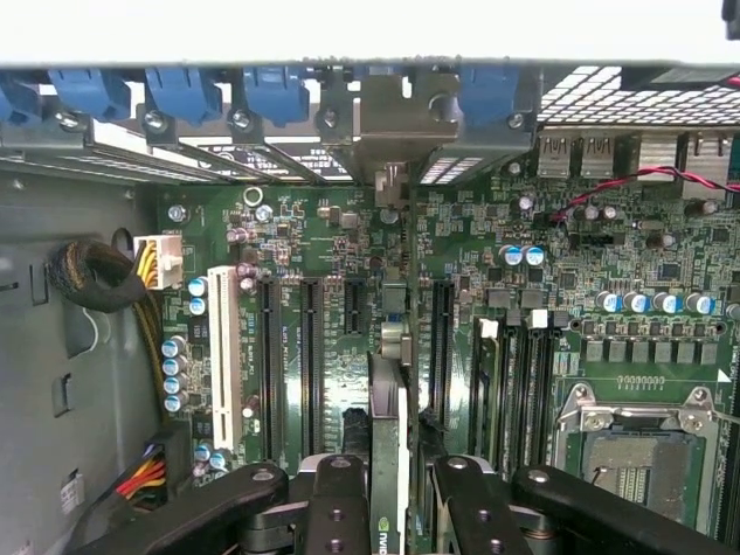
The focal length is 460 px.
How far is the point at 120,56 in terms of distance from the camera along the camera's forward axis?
63mm

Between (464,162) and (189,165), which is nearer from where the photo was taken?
(464,162)

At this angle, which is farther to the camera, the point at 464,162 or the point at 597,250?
the point at 597,250

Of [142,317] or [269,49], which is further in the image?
[142,317]

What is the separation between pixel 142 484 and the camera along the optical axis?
0.641 ft

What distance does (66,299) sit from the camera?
169mm

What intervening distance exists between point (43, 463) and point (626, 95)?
22.4cm

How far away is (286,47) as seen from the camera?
2.42 inches

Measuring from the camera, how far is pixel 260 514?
0.090 meters

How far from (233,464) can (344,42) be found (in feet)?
0.724

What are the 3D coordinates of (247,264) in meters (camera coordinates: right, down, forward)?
(-0.056, -0.006, 0.210)

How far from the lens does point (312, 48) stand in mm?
62

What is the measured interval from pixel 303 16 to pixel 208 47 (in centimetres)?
1.3

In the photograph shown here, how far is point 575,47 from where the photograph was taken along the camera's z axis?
60 millimetres

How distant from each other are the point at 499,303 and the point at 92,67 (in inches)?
7.17

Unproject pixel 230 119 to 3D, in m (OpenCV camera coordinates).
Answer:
(-0.031, -0.035, 0.103)

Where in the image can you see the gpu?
(388, 430)

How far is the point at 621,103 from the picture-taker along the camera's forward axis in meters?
0.140

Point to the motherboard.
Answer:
[650, 268]
